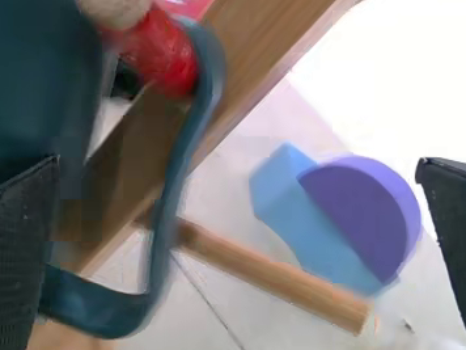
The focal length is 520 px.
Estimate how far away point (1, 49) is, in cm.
8.5
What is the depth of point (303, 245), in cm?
40.8
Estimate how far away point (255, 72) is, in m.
0.11
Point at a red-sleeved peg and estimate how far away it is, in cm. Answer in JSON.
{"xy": [153, 38], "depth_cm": 8.7}
